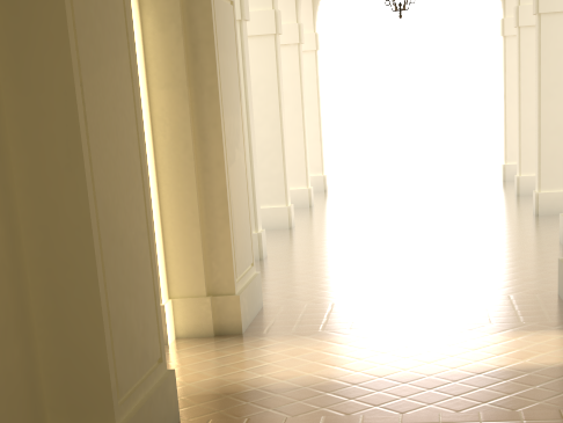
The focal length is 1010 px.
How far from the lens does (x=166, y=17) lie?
10.5 metres

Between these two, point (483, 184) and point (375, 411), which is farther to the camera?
point (483, 184)

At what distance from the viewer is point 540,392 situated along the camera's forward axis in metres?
7.98

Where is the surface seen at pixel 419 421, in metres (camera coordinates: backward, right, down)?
(-7.46, 1.04, 1.56)

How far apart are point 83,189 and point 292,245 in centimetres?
1136

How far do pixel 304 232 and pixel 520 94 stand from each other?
6.68 meters

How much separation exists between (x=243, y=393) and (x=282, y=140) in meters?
11.6

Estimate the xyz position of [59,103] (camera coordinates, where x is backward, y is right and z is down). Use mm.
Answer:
(-6247, -1315, -622)

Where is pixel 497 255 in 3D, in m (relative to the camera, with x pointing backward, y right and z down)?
(-14.93, 3.16, 0.64)

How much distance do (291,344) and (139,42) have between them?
3332 mm

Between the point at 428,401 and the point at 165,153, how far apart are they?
4.18 meters

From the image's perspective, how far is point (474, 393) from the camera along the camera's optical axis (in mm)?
8074

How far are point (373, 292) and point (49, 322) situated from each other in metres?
6.83

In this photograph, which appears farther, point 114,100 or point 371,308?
point 371,308

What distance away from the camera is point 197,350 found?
10.2 m

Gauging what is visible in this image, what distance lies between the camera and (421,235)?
17.6 m

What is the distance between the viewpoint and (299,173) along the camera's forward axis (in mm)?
23623

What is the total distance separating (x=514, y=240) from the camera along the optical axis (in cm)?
1629

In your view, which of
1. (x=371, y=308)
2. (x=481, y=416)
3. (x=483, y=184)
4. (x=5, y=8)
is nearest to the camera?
(x=5, y=8)

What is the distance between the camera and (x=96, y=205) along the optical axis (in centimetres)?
644

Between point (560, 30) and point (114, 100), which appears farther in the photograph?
point (560, 30)

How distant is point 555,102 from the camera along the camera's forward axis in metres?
19.0

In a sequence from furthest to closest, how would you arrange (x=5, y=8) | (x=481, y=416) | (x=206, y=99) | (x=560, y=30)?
(x=560, y=30), (x=206, y=99), (x=481, y=416), (x=5, y=8)
